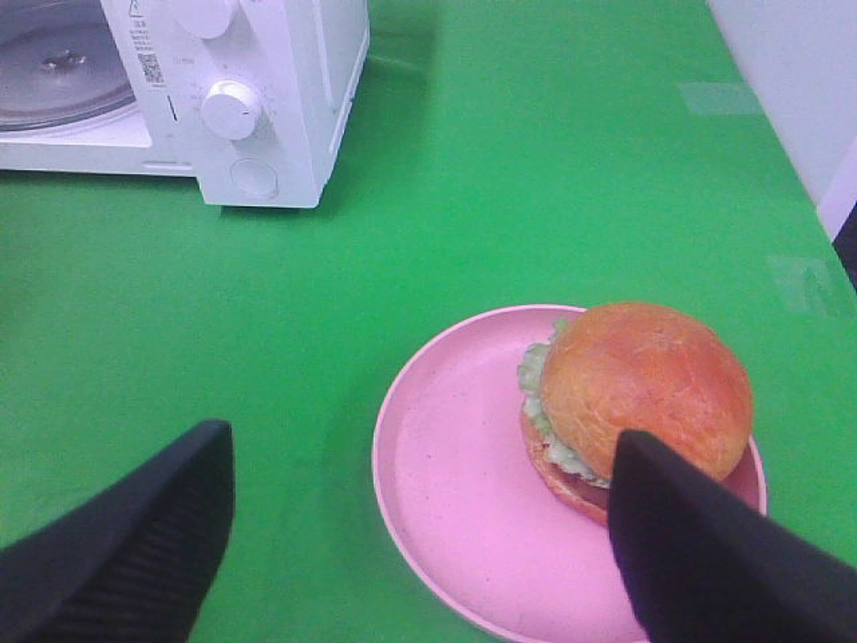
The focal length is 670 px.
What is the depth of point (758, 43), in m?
0.66
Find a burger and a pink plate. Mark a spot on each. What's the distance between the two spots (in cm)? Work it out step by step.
Burger: at (639, 389), depth ≈ 30.3 cm
Pink plate: at (455, 484), depth ≈ 38.2 cm
Offset in the image plane ≈ 10.3 cm
Depth offset = 38.2 − 30.3 = 7.9 cm
Straight-line distance = √(offset in the image plane² + depth offset²) = √(10.3² + 7.9²) = 13.0 cm
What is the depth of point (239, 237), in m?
0.54
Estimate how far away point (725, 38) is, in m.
0.73
